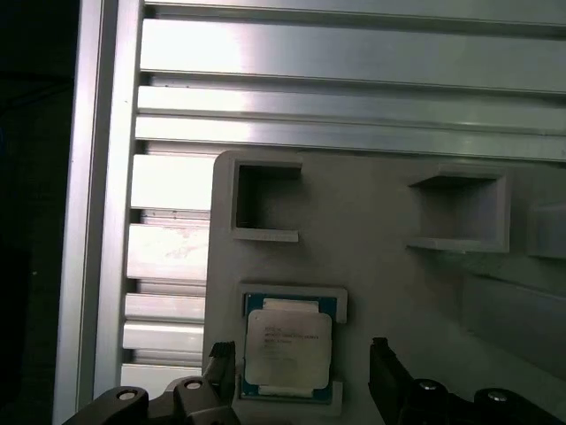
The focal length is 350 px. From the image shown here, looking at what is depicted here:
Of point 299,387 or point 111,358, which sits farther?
point 111,358

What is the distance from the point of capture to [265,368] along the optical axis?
0.17 m

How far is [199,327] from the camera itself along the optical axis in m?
0.20

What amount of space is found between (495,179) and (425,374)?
11.0cm

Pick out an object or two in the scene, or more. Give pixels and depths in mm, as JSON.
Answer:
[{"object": "grey fixture block", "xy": [381, 293], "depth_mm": 192}]

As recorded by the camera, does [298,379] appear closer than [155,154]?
Yes

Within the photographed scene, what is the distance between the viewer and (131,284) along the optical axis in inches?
7.92

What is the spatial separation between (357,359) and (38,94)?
46.50 inches

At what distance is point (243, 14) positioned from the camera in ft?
0.67

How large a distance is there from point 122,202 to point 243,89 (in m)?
0.10

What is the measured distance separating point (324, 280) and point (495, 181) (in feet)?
0.31

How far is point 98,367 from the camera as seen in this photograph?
19.8cm

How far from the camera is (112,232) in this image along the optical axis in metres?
0.20

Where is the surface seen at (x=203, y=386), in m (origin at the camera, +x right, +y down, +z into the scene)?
(-0.023, 0.051, 0.105)

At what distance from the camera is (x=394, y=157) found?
0.20 m

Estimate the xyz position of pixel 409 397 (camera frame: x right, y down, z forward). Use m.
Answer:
(0.038, 0.054, 0.103)

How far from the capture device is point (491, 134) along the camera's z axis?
201mm
